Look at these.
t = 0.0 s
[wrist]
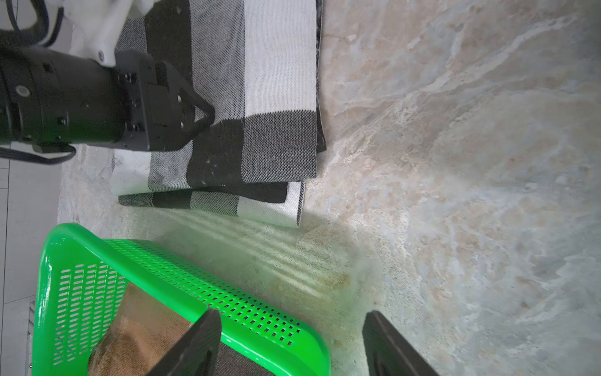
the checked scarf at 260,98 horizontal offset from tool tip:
left: 1.6 inches
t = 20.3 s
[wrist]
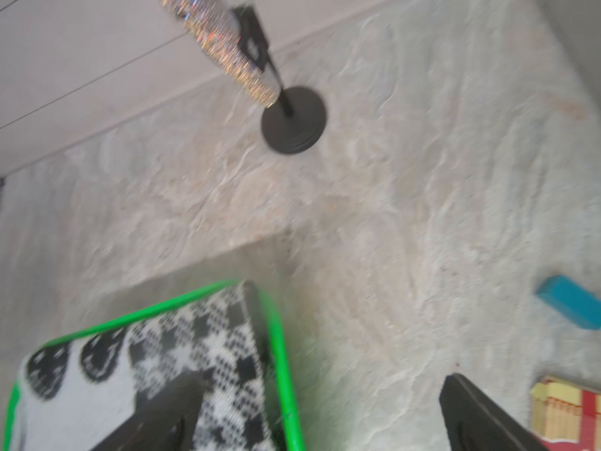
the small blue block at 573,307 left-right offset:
right: 10.0 inches
